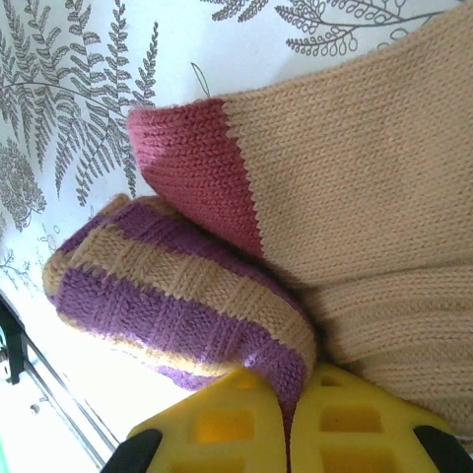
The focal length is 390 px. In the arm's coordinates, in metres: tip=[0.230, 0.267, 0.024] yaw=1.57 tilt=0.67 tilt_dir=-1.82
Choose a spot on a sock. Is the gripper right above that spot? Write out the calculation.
Sock: at (138, 280)
Going straight down, the gripper lands at: (324, 350)
Gap right in the image: about -0.018 m
Gap up in the image: about 0.032 m
Image right, in the arm's axes = (cos(yaw), sin(yaw)) = (cos(1.57), sin(1.57)) = (0.001, 1.000)
Image up, in the arm's axes = (-sin(yaw), cos(yaw)) = (-1.000, 0.001)
Move = gap right * image right + gap up * image up = -0.018 * (0.001, 1.000) + 0.032 * (-1.000, 0.001) = (-0.032, -0.018) m
Goal = tip + move = (0.230, 0.267) + (-0.032, -0.018) = (0.198, 0.249) m
Length of the move = sqrt((-0.032)^2 + (-0.018)^2) = 0.037 m
Lined up (within 0.02 m)? 0.037 >= 0.02, so no
